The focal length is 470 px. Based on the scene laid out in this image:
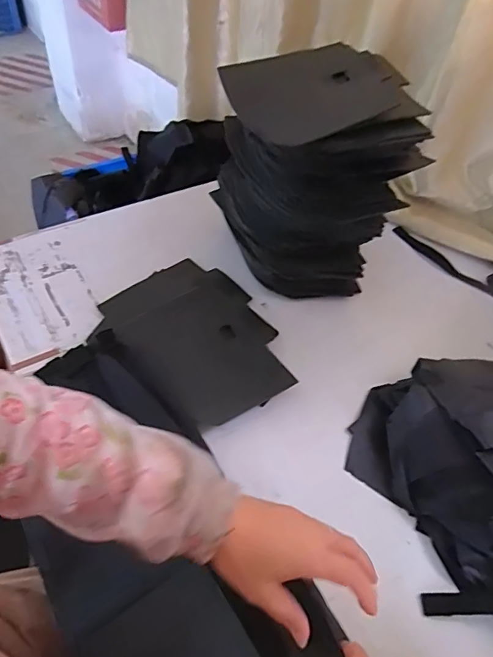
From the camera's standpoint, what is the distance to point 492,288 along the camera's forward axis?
81.6 centimetres

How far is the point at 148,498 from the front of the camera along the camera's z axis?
1.118 ft

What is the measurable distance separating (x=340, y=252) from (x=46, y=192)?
0.759 m

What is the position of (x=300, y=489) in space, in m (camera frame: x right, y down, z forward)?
(0.066, 0.195, 0.568)

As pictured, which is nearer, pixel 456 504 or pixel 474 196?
pixel 456 504

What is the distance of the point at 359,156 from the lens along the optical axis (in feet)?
1.985

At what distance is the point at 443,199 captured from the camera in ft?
3.052

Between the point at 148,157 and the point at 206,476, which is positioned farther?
the point at 148,157

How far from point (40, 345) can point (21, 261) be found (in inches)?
7.05

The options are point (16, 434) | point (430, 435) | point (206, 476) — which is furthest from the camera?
point (430, 435)

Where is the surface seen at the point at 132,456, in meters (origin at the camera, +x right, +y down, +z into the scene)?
(-0.084, 0.095, 0.346)

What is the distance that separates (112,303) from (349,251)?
367mm

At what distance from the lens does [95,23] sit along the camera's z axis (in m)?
1.837

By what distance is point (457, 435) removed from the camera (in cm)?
55.6

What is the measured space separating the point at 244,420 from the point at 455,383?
10.77 inches

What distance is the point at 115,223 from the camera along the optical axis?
827mm

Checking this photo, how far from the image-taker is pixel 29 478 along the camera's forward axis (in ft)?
1.078

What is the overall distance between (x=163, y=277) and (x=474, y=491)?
0.524 metres

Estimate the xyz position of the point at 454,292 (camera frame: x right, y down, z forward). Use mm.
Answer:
(359, -62, 808)

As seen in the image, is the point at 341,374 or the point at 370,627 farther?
the point at 341,374

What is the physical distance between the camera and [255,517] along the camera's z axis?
0.364m

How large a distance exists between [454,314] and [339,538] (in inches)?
20.32

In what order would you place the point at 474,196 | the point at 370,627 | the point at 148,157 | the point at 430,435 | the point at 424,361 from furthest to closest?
the point at 148,157
the point at 474,196
the point at 424,361
the point at 430,435
the point at 370,627
